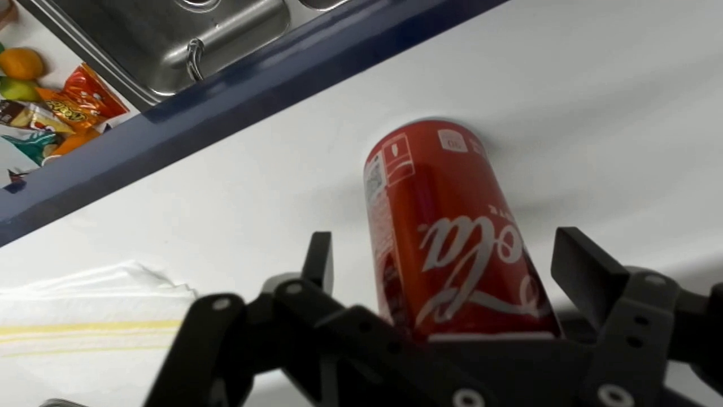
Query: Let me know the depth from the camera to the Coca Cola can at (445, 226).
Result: It's 140 millimetres away.
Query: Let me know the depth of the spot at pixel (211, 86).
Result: It's 217 millimetres away.
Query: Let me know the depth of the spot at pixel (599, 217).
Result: It's 224 millimetres away.
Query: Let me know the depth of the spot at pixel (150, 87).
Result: It's 892 millimetres away.
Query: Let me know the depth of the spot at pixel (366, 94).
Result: It's 164 millimetres away.
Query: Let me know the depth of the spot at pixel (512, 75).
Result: It's 163 millimetres away.
